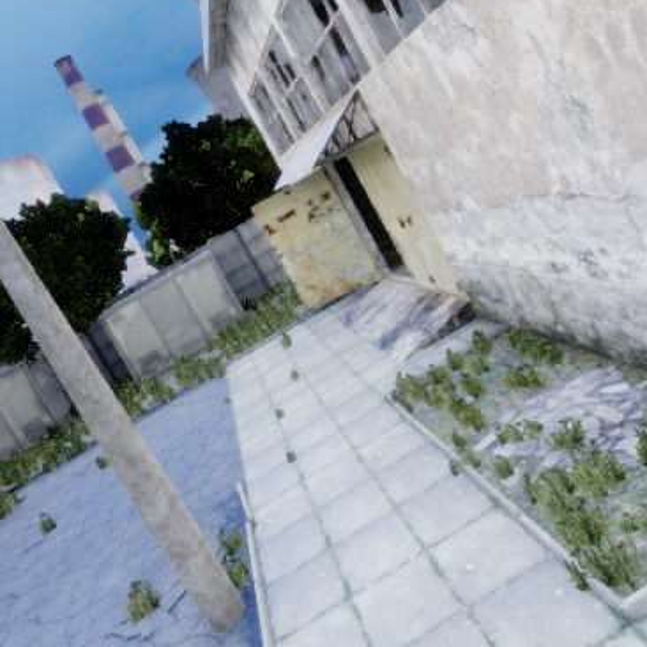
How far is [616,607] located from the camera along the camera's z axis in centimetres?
521

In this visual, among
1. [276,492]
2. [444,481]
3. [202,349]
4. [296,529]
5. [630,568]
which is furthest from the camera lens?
[202,349]

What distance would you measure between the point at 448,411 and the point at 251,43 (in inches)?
491

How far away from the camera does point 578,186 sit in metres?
6.94

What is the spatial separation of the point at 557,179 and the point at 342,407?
6.14m

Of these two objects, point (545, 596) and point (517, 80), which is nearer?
point (545, 596)

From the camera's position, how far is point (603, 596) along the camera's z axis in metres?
5.36

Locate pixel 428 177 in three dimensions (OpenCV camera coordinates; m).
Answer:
(1.88, -2.71, 10.47)

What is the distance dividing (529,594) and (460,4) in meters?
6.44

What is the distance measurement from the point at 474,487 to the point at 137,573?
5802 millimetres

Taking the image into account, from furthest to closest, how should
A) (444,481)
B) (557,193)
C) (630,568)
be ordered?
(444,481) → (557,193) → (630,568)

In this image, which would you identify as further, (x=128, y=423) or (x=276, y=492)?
(x=276, y=492)

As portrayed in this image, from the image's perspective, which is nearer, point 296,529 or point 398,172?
point 296,529

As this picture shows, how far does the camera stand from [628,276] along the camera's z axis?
7.17 meters

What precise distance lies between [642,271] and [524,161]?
193 centimetres

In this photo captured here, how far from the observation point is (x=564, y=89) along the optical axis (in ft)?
20.2

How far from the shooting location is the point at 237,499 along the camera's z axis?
10256 mm

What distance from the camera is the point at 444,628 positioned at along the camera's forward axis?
233 inches

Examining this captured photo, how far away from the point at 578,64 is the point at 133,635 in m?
8.92

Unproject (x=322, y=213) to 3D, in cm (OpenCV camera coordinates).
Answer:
(-10, -344, 1723)

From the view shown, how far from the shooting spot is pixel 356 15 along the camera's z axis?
9.38 m

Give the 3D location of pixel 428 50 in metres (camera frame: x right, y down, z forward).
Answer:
(1.47, -3.92, 7.96)

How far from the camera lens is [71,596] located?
9983 millimetres
